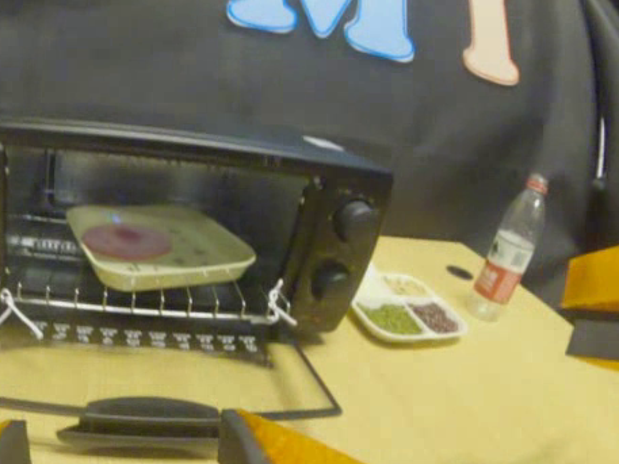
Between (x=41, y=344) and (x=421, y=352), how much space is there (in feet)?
1.343

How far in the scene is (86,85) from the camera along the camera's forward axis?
1.749 feet

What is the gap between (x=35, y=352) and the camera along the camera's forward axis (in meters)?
0.296

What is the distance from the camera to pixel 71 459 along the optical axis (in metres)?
0.215

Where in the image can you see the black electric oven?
(178, 229)

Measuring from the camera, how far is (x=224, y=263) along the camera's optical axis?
0.372 meters

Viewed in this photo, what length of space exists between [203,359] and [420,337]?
25.9 centimetres

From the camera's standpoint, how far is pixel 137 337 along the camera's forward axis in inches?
14.04

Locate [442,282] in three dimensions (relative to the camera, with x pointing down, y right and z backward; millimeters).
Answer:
(89, 230, -705)

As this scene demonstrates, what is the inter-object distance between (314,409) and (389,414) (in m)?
0.083

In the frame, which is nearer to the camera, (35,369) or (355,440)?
(35,369)

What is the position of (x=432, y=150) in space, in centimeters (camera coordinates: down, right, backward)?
(-17.3, 26.0, -84.1)

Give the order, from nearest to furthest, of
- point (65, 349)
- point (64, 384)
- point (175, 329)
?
point (64, 384)
point (65, 349)
point (175, 329)

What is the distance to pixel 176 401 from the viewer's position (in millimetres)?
278

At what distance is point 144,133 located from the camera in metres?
0.297

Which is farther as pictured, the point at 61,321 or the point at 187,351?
the point at 187,351

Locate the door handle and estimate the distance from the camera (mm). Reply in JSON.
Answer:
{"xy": [140, 417], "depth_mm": 236}

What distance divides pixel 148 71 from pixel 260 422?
23.28 inches

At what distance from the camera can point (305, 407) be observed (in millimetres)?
344
